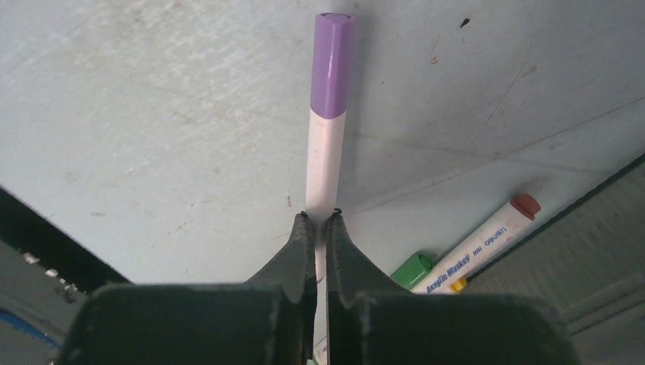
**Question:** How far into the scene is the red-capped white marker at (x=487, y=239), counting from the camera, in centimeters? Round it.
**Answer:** I'd say 16 cm.

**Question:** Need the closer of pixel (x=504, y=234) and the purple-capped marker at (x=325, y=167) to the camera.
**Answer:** the purple-capped marker at (x=325, y=167)

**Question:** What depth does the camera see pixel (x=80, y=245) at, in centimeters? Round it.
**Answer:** Its depth is about 17 cm.

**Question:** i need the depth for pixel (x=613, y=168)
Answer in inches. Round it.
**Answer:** Depth: 6 in.

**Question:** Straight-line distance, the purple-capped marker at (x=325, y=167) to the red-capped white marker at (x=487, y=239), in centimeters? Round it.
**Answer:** 9 cm

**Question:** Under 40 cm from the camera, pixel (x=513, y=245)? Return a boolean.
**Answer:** true

